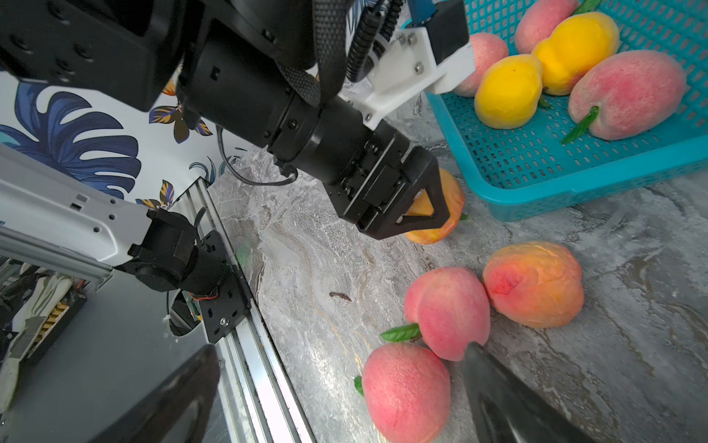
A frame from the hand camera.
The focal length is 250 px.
Between the teal basket at (608, 170) and the big pink peach at (446, 303), the one closer to the gripper's fingertips is the big pink peach.
Looking at the gripper, you'd find the orange peach at (532, 275) off to the right in this shot.
In this shot, the vertical image direction of the orange peach at (532, 275) with respect to the teal basket at (608, 170) is down.
